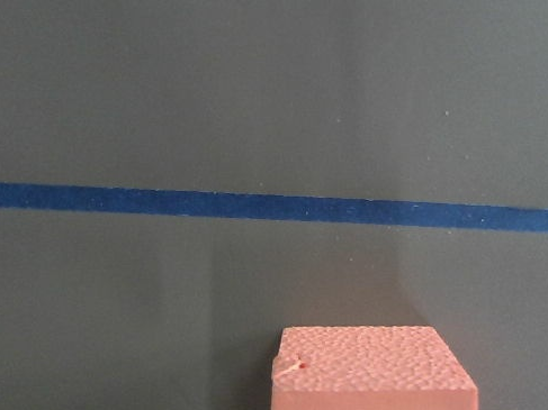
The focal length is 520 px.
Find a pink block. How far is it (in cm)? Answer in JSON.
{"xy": [349, 383], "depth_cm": 15.1}
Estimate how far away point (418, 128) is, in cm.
20.5
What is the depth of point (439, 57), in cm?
20.5
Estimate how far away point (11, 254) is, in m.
0.200
